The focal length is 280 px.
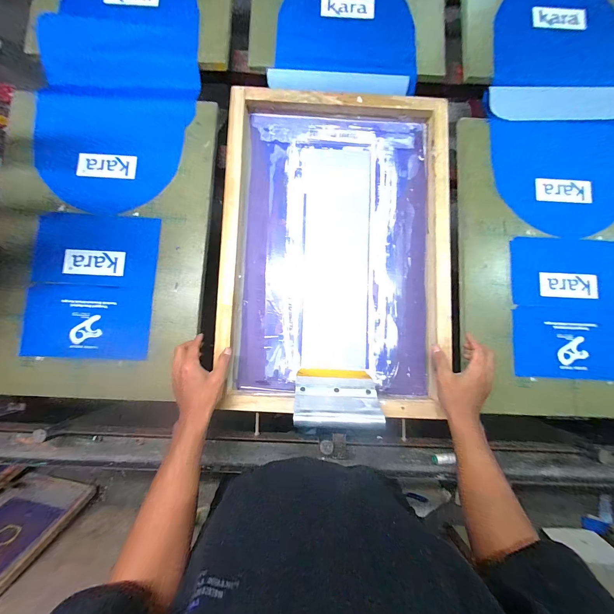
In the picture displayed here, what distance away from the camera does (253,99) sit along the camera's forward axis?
567 millimetres

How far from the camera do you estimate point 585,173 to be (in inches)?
26.69

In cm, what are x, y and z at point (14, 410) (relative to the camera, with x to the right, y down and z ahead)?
(-65.4, 23.1, 61.9)

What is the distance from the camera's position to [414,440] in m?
0.56

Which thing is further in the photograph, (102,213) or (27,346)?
(102,213)

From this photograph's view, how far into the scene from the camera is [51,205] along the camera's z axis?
587 millimetres

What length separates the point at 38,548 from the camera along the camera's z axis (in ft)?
3.13

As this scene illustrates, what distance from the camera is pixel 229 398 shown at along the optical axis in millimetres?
512

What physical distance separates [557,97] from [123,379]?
1.21 m

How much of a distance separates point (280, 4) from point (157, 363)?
857 mm

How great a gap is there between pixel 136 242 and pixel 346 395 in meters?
0.53

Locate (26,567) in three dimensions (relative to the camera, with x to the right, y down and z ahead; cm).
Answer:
(-93.2, 86.5, 91.8)

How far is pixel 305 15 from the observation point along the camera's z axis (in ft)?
2.12

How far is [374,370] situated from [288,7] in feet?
2.78

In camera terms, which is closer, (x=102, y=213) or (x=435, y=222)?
(x=435, y=222)

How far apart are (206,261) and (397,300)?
16.09 inches

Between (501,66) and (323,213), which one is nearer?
(323,213)

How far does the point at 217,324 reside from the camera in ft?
1.73

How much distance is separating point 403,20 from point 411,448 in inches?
37.45

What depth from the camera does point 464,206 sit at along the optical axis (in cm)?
60.0

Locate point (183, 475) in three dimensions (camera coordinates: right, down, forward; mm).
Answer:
(-172, 235, 385)
